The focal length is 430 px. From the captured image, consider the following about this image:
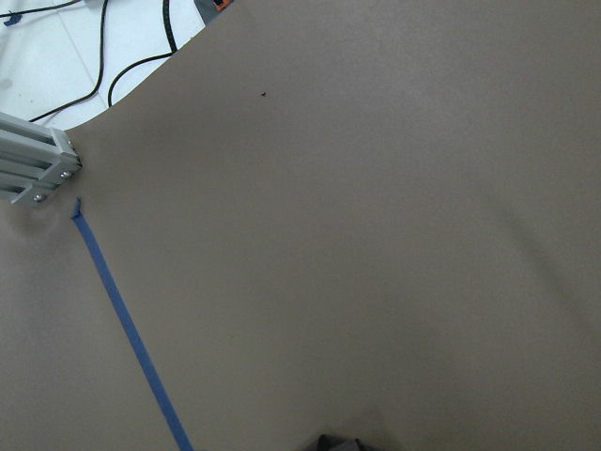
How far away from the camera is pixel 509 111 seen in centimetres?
26.6

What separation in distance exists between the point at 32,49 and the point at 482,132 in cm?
55.7

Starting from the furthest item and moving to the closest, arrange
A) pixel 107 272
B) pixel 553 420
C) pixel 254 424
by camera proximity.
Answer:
pixel 107 272
pixel 254 424
pixel 553 420

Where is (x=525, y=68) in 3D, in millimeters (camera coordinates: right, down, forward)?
(137, -95, 265)

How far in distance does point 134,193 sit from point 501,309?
0.279m

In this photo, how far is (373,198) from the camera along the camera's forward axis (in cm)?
28.7

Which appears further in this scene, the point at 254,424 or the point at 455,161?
the point at 254,424

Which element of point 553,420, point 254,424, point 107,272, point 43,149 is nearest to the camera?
point 553,420

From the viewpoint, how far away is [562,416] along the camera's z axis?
241 millimetres

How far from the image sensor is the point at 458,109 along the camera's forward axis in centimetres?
27.6

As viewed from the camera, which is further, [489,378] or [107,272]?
[107,272]

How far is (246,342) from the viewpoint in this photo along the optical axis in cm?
30.6

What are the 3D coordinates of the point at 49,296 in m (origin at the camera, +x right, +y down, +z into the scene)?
(-0.214, 0.061, 0.367)

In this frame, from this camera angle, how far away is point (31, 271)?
0.376 m

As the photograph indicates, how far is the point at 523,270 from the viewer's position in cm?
25.5

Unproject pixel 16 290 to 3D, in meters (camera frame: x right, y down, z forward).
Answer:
(-0.250, 0.059, 0.380)

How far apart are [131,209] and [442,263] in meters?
0.240

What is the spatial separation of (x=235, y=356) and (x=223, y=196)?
4.55 inches

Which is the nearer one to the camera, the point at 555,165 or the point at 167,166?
the point at 555,165

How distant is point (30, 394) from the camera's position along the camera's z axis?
364 mm

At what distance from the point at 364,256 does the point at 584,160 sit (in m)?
0.140

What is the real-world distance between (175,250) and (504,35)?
270mm

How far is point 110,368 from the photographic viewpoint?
1.118 feet
